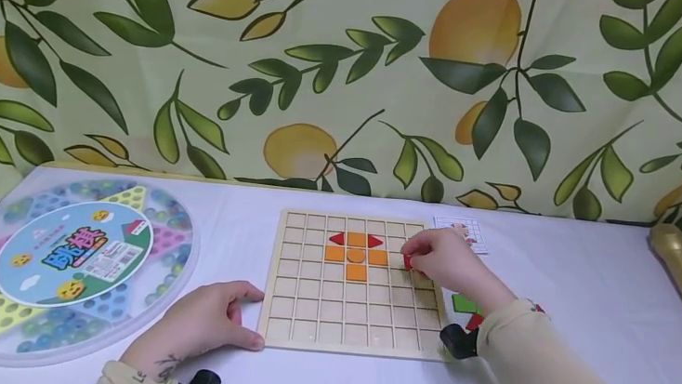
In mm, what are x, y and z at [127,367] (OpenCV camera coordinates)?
(-184, 166, 394)

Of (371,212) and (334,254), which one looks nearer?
(334,254)

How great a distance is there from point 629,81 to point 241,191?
55.9 centimetres

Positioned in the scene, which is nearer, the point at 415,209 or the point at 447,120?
the point at 447,120

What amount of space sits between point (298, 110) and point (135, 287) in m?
0.31

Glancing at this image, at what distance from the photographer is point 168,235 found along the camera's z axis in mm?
586

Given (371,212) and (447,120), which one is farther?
(371,212)

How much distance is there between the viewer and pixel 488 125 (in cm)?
58.2

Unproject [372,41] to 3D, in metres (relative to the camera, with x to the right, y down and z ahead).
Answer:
(0.038, -0.199, 0.494)

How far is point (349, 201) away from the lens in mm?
687

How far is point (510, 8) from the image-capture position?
440 millimetres

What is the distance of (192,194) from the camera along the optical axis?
65.5cm

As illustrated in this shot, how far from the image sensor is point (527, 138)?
1.948 feet

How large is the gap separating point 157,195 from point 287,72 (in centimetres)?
28.6

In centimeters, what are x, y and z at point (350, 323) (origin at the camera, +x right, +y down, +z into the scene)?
(1.2, 17.0, 53.1)

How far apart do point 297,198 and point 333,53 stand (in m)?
0.27

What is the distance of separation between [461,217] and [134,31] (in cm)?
54.3

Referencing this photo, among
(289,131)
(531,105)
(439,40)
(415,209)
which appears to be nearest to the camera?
(439,40)

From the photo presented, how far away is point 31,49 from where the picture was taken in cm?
54.0

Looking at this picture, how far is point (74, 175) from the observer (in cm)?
65.7

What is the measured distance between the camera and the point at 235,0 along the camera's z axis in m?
0.46

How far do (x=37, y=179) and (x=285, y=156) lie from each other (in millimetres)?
367

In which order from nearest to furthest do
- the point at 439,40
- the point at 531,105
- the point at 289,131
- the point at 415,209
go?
1. the point at 439,40
2. the point at 531,105
3. the point at 289,131
4. the point at 415,209
